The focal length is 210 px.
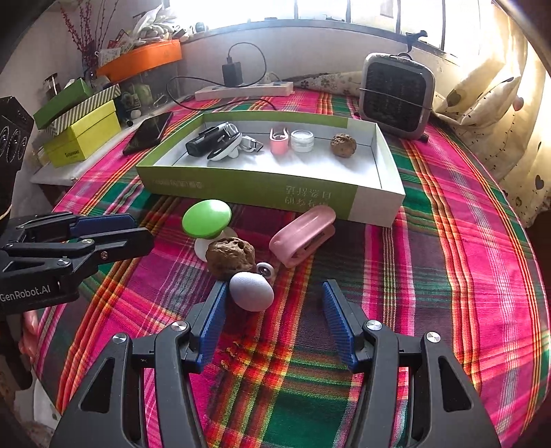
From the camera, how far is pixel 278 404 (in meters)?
0.083

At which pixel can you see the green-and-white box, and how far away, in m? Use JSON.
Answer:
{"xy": [247, 187], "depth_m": 0.160}

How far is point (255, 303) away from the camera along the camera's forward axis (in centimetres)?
10.8

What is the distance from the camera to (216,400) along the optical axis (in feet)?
0.277

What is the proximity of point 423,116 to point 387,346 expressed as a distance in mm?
319

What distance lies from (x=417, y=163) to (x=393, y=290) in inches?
7.74

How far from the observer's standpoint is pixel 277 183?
0.489 ft

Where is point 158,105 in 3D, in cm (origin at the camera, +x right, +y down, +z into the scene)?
(-35.0, -38.2, 49.2)

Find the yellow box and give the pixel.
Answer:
[82, 137]

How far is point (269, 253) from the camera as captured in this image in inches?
5.79

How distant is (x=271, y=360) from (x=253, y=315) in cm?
2.9

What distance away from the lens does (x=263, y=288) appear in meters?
0.108

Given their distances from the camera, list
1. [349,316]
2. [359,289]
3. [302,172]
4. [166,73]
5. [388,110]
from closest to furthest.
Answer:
[349,316] < [359,289] < [302,172] < [388,110] < [166,73]

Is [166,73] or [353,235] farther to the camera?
[166,73]

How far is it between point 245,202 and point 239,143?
0.330 ft

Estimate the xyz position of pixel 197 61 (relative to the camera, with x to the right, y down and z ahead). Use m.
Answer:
(-0.245, -0.543, 0.482)

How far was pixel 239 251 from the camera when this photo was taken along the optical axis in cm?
11.9

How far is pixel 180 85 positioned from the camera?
0.535 m

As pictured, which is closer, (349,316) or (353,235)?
(349,316)
